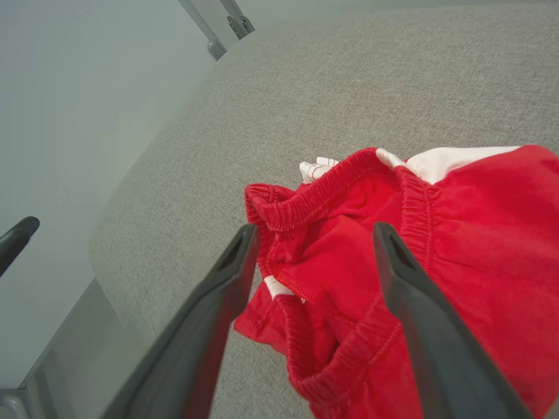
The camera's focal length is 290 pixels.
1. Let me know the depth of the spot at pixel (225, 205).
I'd say 0.26 m.
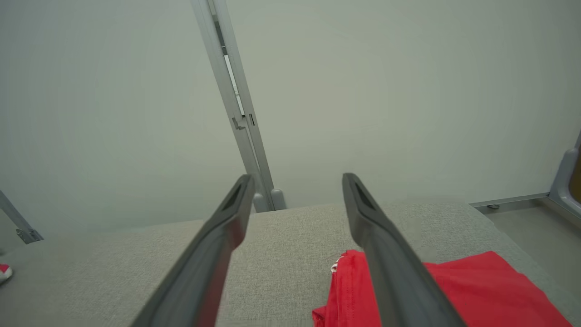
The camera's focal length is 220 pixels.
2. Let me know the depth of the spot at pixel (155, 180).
I'd say 0.69 m.
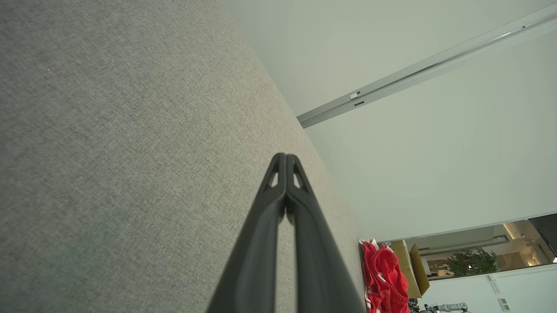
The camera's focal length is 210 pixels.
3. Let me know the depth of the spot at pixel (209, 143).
I'd say 0.20 m.
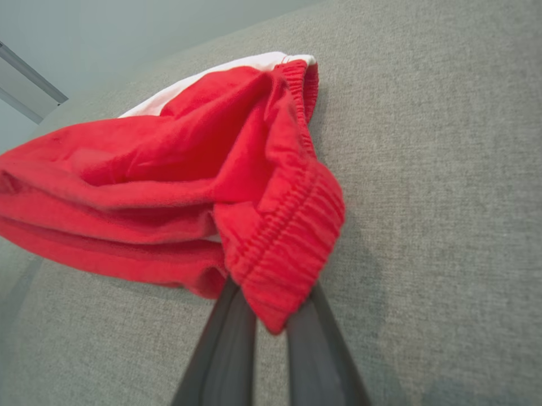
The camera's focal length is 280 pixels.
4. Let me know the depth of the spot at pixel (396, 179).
I'd say 0.14 m.
